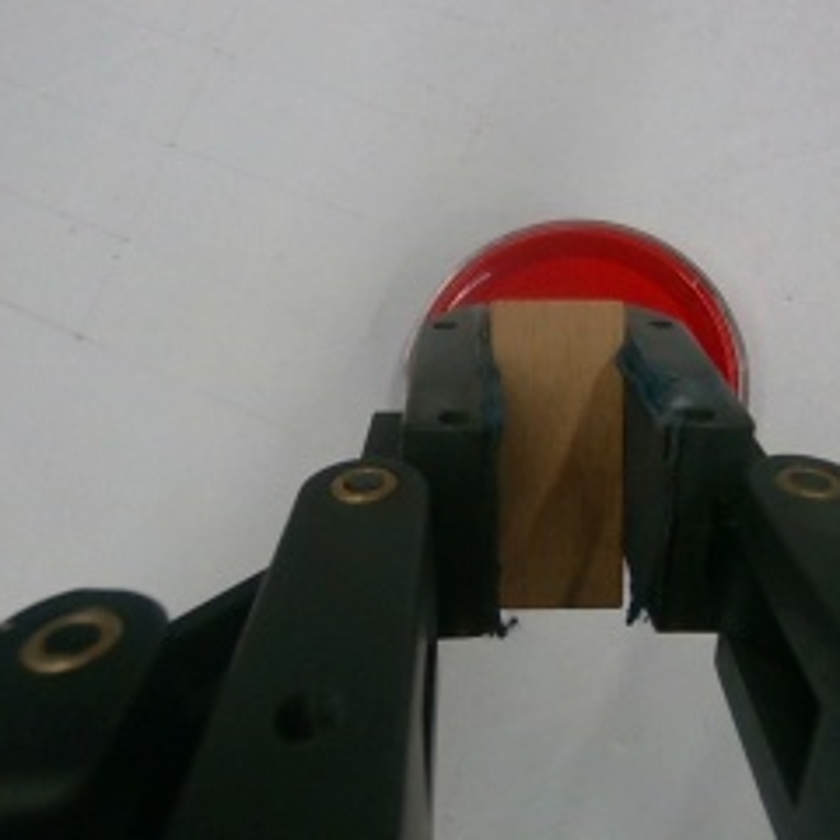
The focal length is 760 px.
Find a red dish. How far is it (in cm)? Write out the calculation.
Position in the image: (589, 271)
Edge pixels: (469, 259), (731, 323)
Apparent size = sqrt((731 - 469)**2 + (323 - 259)**2) = 270 px
True size ~ 6.2 cm
Distance from the camera = focal length * true size / apparent size = 760 * 6.2 / 270 = 17.5 cm
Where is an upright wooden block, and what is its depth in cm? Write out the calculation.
Position in the image: (561, 449)
Edge pixels: (558, 302), (558, 607)
Apparent size = 607 - 302 = 305 px
True size ~ 3.9 cm
Distance from the camera = focal length * true size / apparent size = 760 * 3.9 / 305 = 9.7 cm
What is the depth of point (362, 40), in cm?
20.9
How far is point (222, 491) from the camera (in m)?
0.20
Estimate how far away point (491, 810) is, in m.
0.18
